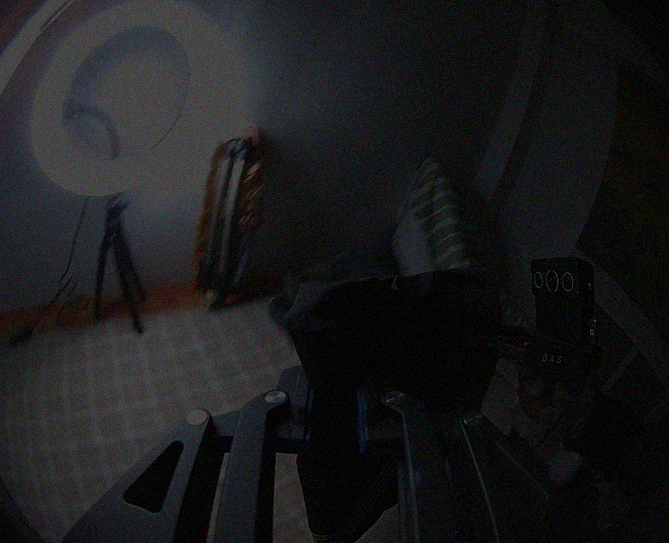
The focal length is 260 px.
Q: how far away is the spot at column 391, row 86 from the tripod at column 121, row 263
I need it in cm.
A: 65.6 cm
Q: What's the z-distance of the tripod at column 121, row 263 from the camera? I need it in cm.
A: 27.9 cm
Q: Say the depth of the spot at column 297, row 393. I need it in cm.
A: 8.3 cm
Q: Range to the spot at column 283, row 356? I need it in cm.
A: 40.6 cm
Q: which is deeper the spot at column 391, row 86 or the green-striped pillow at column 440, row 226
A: the green-striped pillow at column 440, row 226
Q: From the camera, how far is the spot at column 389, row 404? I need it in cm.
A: 7.3 cm
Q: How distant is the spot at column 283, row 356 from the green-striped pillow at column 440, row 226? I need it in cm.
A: 56.4 cm
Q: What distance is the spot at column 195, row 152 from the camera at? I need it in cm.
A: 33.4 cm
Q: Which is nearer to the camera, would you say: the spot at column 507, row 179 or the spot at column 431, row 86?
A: the spot at column 431, row 86
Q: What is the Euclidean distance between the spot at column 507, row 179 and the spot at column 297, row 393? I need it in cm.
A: 139.3 cm
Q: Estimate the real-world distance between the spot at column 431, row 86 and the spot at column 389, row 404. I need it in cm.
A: 79.9 cm
